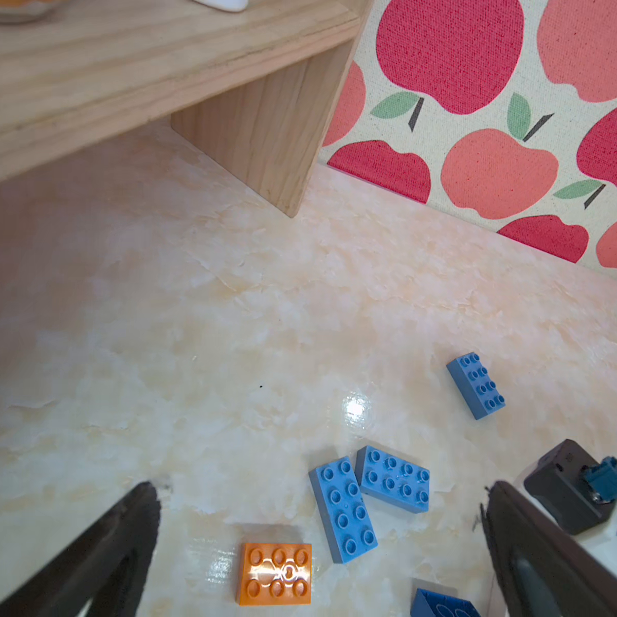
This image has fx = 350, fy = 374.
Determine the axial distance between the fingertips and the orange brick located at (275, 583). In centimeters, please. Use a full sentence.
The approach depth from the fingertips to the orange brick located at (275, 583) is about 6.3 centimeters.
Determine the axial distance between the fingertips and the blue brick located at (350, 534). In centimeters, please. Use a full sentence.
The approach depth from the fingertips to the blue brick located at (350, 534) is about 9.7 centimeters.
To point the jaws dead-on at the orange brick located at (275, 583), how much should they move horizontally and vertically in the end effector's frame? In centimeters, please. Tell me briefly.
You'd move 3.4 centimeters left and 17.1 centimeters down.
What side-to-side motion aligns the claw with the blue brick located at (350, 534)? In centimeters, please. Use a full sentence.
To be in line with the blue brick located at (350, 534), the fingertips should slide 1.8 centimeters right.
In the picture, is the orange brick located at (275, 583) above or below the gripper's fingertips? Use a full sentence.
In the picture, the orange brick located at (275, 583) is below the gripper's fingertips.
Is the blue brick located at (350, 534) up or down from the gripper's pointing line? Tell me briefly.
It's down.
